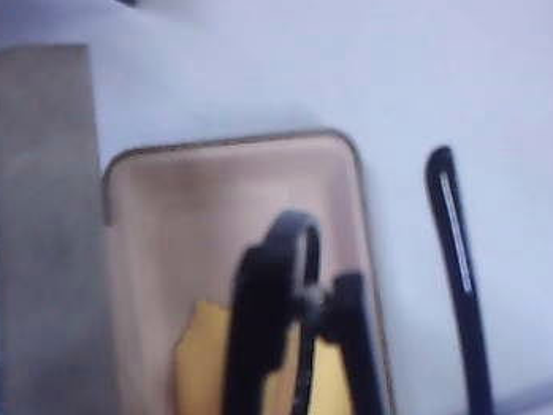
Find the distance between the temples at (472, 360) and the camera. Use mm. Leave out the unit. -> 186
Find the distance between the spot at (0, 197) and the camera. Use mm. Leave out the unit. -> 110
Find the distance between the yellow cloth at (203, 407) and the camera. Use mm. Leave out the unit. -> 175
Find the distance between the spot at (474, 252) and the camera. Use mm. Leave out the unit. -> 191
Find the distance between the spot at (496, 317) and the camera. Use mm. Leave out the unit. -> 188
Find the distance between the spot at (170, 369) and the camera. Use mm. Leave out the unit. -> 186
